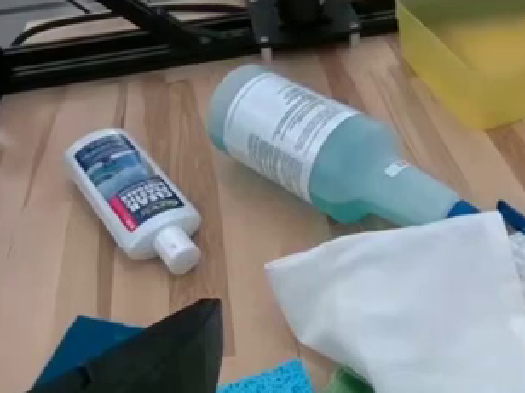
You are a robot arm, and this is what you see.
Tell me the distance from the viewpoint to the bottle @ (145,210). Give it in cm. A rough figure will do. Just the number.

45

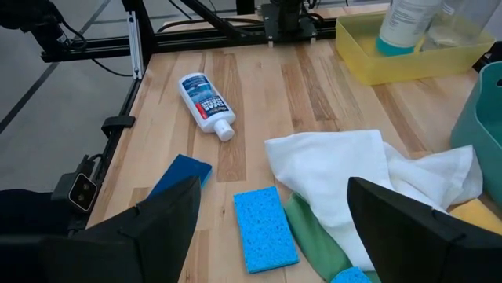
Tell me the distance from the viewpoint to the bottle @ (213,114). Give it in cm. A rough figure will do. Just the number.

45

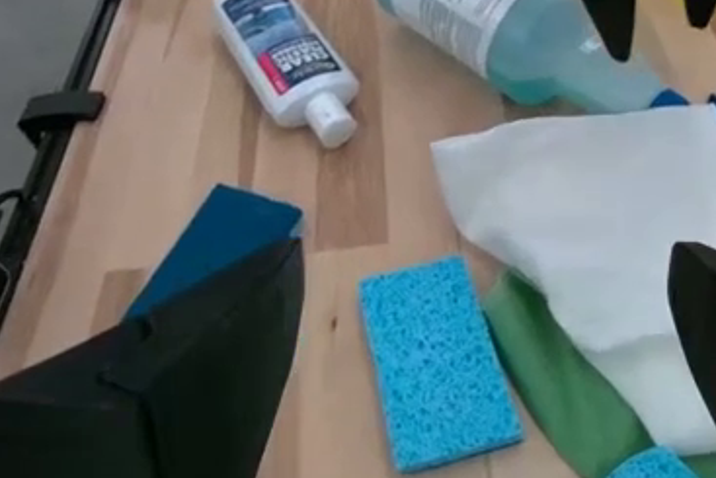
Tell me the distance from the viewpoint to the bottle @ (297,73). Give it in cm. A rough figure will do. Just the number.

45

